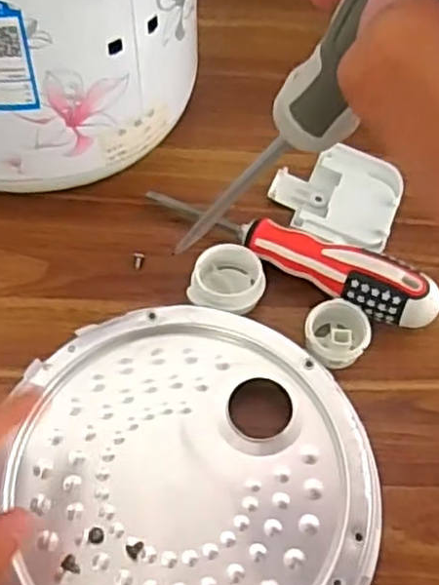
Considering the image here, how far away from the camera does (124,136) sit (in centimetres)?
39.8

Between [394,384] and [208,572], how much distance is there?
144 mm

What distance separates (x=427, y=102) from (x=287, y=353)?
0.261 m

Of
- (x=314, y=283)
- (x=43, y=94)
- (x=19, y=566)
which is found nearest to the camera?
(x=19, y=566)

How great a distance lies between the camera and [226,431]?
0.354 m

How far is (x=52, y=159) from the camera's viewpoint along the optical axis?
1.278 ft

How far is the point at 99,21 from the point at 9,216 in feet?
0.507

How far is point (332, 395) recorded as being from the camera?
0.358 metres

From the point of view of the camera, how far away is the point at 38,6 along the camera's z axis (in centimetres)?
30.9

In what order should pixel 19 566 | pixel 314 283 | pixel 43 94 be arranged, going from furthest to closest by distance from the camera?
pixel 314 283
pixel 43 94
pixel 19 566

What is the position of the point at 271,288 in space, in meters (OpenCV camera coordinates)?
(0.031, -0.003, 0.405)

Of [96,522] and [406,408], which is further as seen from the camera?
[406,408]

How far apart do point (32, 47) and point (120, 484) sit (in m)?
0.212

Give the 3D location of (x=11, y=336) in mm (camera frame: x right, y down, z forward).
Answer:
(-118, 25, 395)

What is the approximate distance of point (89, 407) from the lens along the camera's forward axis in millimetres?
362

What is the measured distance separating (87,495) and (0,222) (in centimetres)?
18.5

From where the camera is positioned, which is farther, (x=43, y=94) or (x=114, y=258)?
(x=114, y=258)

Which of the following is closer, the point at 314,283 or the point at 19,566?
the point at 19,566

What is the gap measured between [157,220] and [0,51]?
0.149m

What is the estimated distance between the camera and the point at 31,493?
338mm

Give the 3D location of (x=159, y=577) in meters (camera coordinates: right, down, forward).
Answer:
(-0.027, 0.130, 0.320)

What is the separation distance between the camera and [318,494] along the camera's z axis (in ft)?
1.115

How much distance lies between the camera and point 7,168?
39.3cm
